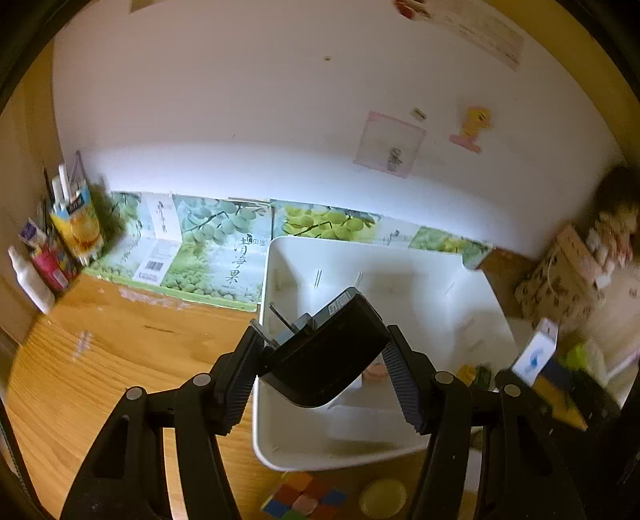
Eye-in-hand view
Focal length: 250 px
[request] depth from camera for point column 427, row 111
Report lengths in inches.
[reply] Estimated at 8.5 in.
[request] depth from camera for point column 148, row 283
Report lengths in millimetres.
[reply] 303 mm.
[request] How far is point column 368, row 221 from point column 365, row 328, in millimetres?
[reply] Best guess: 259 mm.
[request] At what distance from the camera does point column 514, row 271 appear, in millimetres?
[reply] Approximately 395 mm.
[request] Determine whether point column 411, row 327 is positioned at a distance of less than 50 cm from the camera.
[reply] yep
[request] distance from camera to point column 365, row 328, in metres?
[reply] Looks like 0.095 m.
